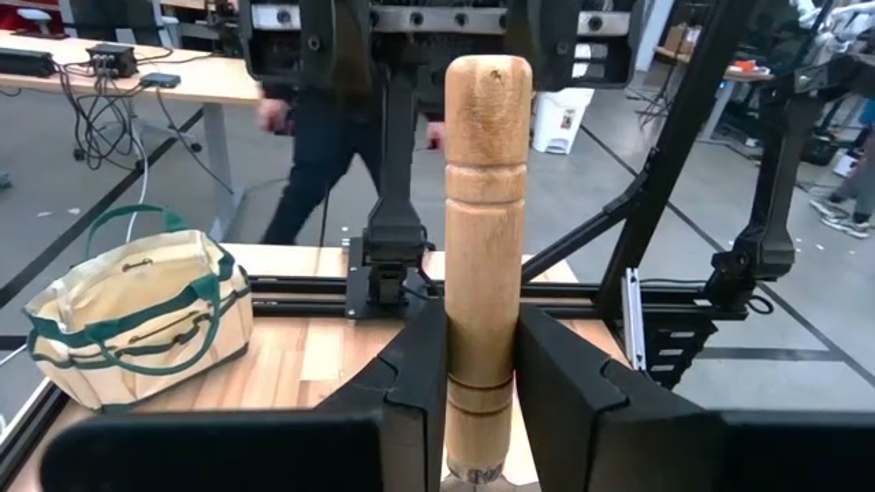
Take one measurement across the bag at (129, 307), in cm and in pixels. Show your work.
Physical size ≈ 17.4 cm
Opposite edges: (76, 265), (205, 369)
Size in the image = √((205 - 76)² + (369 - 265)²) = 166 px
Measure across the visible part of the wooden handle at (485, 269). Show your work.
Physical size ≈ 1.5 cm
Opposite edges: (446, 269), (520, 269)
Size in the image = 520 - 446 = 74 px
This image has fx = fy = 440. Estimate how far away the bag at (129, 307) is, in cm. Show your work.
Depth = focal length × physical size / size in the image = 440 × 17.4 / 166 = 46.1 cm
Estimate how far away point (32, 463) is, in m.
0.435
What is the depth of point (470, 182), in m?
0.085
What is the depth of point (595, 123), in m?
4.869
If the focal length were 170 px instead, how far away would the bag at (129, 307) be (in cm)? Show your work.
Depth = focal length × physical size / size in the image = 170 × 17.4 / 166 = 17.8 cm
